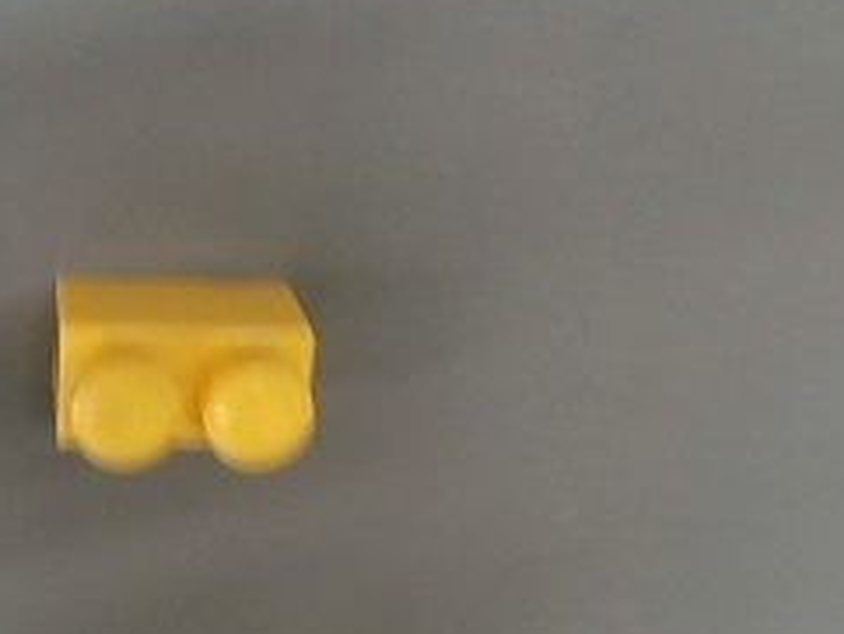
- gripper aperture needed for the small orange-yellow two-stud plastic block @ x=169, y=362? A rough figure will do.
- 6 cm
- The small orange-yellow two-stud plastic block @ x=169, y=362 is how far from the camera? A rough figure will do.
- 32 cm
